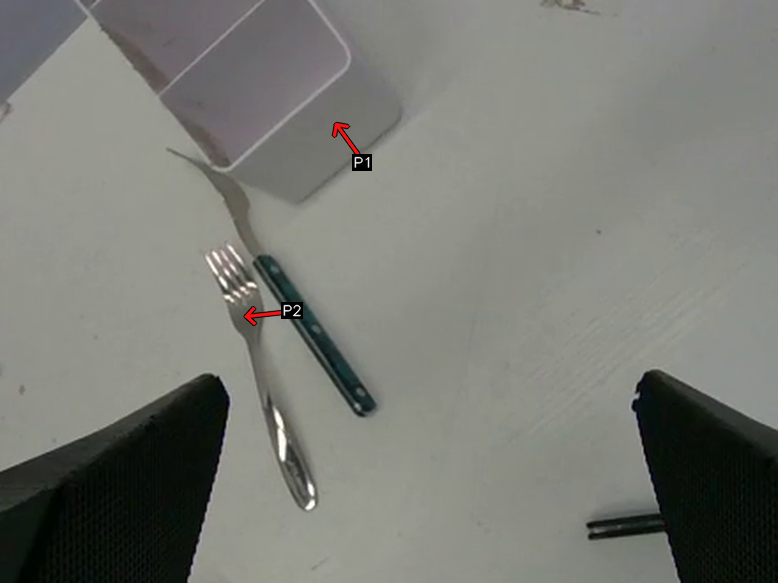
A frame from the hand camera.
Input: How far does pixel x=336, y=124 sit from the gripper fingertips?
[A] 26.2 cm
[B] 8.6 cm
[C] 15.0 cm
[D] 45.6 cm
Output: [A]
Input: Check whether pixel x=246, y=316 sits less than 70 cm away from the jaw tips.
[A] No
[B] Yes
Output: [B]
